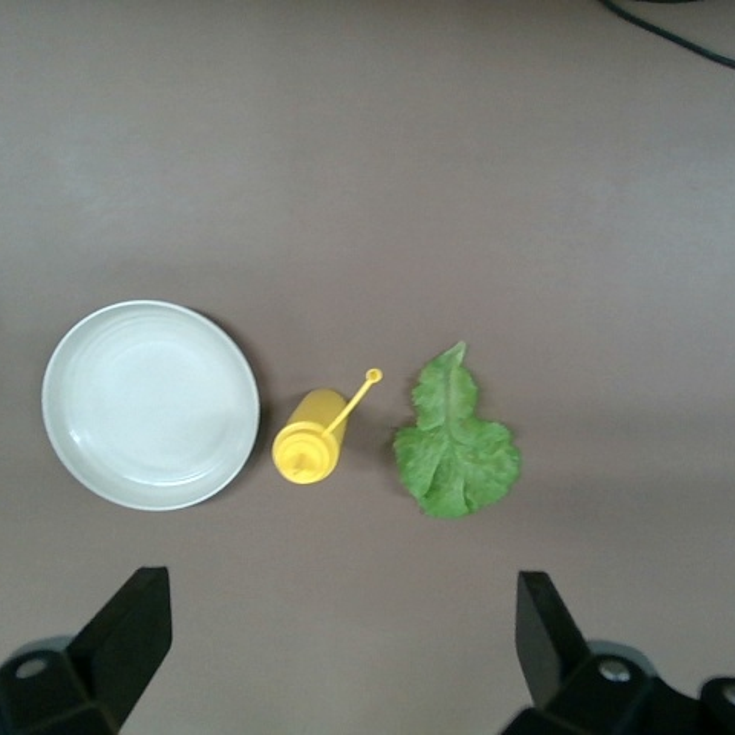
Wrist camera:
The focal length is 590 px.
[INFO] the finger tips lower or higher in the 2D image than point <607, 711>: higher
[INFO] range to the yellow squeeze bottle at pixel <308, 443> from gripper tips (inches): 10.3
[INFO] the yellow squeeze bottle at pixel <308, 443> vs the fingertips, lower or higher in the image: higher
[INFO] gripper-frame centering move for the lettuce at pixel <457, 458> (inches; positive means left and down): -3.2, 2.8
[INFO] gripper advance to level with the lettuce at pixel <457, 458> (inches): 15.6
